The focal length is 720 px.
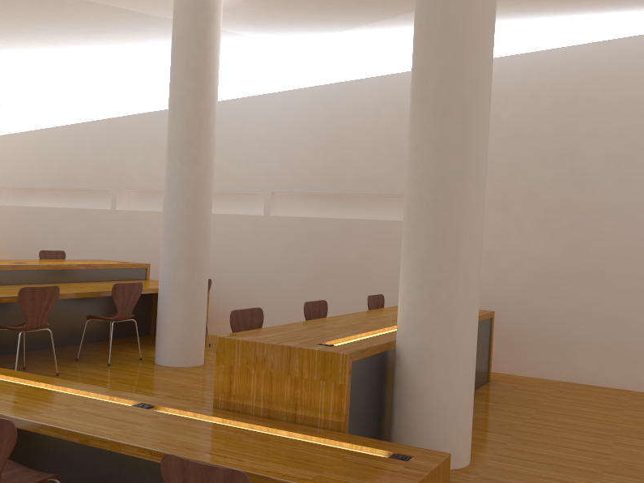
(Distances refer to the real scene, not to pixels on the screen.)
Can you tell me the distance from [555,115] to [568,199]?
2.54 feet

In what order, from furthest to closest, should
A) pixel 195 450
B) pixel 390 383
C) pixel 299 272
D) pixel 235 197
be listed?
pixel 235 197
pixel 299 272
pixel 390 383
pixel 195 450

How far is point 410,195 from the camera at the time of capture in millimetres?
3823

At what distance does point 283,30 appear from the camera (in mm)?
7262

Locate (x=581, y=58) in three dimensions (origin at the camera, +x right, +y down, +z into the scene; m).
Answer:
(2.30, -1.63, 6.50)

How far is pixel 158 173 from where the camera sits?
853 cm

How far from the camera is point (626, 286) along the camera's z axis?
6.30 m

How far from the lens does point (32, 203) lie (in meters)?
9.73

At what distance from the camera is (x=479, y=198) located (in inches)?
148

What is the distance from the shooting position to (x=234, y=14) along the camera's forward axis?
6850mm

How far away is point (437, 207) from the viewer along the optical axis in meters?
3.71

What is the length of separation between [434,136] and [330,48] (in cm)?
430

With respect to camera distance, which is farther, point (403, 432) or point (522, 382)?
point (522, 382)

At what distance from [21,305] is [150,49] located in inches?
165

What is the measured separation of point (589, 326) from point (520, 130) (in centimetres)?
187

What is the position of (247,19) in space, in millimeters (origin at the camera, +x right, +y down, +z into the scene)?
(-728, -2161, 7001)

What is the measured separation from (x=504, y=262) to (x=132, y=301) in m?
3.40

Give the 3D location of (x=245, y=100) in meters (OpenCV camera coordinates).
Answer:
(-0.86, -1.58, 8.02)

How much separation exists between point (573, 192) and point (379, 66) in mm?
2344

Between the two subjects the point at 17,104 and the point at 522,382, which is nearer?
the point at 522,382

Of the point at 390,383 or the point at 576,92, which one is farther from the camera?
the point at 576,92

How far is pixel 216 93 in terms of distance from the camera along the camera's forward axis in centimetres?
622

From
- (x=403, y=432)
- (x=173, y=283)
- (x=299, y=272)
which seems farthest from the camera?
(x=299, y=272)
